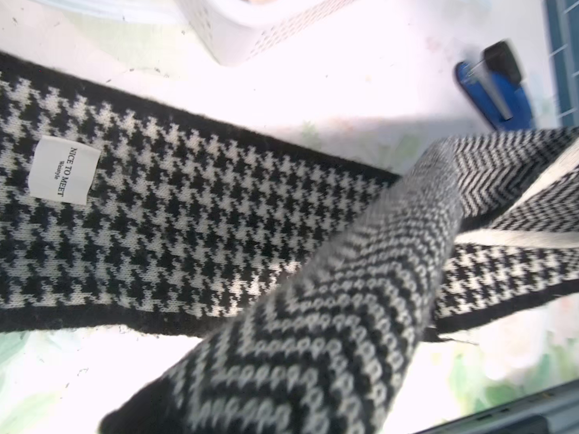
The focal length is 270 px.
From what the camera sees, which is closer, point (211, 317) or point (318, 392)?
point (318, 392)

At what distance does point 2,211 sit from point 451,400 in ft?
1.582

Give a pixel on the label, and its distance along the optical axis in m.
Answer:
[63, 173], 0.216 m

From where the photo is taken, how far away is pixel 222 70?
0.910ft

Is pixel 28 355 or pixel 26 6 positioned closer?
pixel 28 355

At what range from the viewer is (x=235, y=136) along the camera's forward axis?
26.9 centimetres

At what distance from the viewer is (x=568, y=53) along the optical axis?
51.4 centimetres

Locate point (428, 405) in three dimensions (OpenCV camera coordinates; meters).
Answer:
(0.167, 0.212, 0.301)

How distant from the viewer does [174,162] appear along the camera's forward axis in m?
0.247

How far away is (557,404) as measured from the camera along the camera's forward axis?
36.7 cm

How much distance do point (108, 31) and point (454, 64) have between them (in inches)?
17.08

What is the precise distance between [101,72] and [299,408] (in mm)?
290

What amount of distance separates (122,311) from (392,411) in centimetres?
29.4

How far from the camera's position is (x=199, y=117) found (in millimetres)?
261

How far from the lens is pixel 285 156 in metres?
0.284

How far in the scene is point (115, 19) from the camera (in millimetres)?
251

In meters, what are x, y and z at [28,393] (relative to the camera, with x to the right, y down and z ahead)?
(-0.190, 0.121, 0.189)

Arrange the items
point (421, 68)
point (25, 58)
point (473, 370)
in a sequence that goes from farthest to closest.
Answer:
1. point (421, 68)
2. point (473, 370)
3. point (25, 58)
